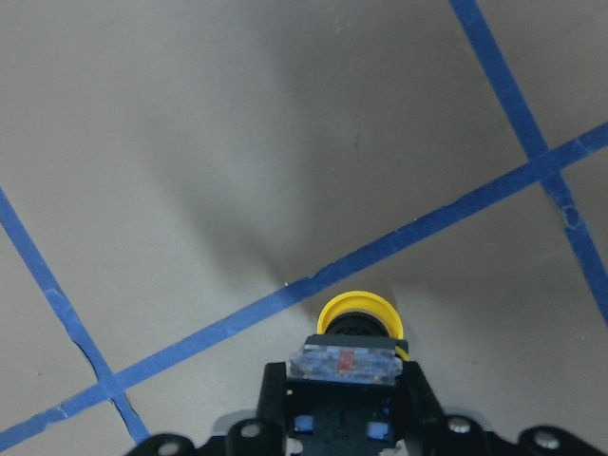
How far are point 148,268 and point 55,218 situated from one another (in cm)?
5.2

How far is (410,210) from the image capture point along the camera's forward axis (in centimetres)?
20.9

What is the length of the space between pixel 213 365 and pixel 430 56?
18.2 cm

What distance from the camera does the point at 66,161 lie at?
0.703 ft

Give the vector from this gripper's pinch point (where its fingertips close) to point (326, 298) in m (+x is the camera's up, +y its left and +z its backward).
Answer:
(0.023, 0.003, -0.057)

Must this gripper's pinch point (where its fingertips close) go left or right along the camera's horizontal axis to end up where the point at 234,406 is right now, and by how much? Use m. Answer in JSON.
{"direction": "left", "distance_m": 0.050}

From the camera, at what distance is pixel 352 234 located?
0.212m

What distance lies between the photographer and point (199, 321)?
0.223 m

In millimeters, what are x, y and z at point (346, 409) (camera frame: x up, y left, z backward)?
(-57, -12, -139)

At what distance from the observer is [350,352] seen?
152 mm

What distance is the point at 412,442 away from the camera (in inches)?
5.09

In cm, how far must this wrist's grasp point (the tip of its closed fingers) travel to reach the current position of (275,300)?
6.8

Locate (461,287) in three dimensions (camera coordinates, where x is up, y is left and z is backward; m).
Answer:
(-0.028, -0.075, -0.213)

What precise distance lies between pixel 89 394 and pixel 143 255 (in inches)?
3.23

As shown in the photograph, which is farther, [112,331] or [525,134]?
[112,331]

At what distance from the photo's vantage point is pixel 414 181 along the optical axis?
20.7 cm

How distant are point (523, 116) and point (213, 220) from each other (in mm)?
152

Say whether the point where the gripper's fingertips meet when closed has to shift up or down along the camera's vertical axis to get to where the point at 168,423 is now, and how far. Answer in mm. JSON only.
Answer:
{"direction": "down", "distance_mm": 44}

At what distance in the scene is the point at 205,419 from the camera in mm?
230

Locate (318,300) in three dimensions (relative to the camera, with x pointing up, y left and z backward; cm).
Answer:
(-3.5, -0.6, -21.8)

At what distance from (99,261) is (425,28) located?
0.191 m

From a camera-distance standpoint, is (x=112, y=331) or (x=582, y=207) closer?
(x=582, y=207)

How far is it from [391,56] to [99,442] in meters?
0.246

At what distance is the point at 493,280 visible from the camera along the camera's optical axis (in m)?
0.212
